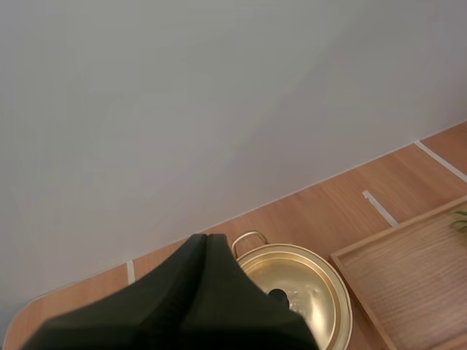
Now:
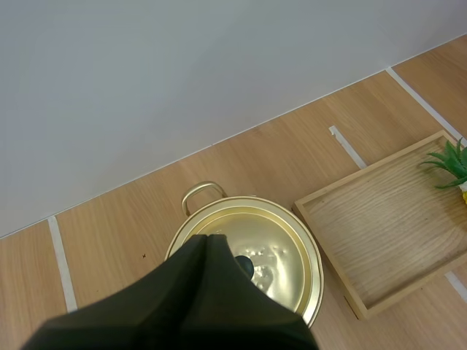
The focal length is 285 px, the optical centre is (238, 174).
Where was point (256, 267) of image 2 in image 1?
[292, 304]
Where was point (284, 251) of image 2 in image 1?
[317, 290]
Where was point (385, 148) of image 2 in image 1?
[417, 209]
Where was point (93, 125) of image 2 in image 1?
[171, 184]
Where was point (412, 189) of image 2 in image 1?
[447, 247]
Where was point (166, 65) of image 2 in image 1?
[224, 143]
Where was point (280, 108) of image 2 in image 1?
[317, 176]
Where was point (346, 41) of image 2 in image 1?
[367, 121]
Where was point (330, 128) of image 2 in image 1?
[364, 193]
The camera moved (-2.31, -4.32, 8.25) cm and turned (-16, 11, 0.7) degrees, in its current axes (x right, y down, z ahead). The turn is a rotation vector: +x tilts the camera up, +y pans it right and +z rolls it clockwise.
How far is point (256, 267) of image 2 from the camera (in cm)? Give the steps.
Same point in image 1: (292, 304)
Lens distortion: small
With the camera's turn undone = (292, 304) rotated by (16, -11, -0.7) degrees = (235, 215)
Parallax in y = 215 − 267 = -52 px
Pixels from centre = 215 − 174 = 41 px
Depth = (focal length × move down − pixels from centre × move ahead) / parallax = (285 × (-4.32) − 41 × 8.25) / (-52) = (-1231.2 − 338.25) / (-52) = -1569.45 / (-52) = 30.2 cm
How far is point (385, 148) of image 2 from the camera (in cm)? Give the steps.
Same point in image 1: (417, 209)
Lens distortion: small
With the camera's turn undone = (417, 209) rotated by (16, -11, -0.7) degrees = (349, 127)
Parallax in x = 349 − 385 = -36 px
Pixels from centre = 349 − 238 = 111 px
Depth = (focal length × move right − pixels from centre × move ahead) / parallax = (285 × (-2.31) − 111 × 8.25) / (-36) = (-658.35 − 915.75) / (-36) = -1574.1 / (-36) = 43.7 cm
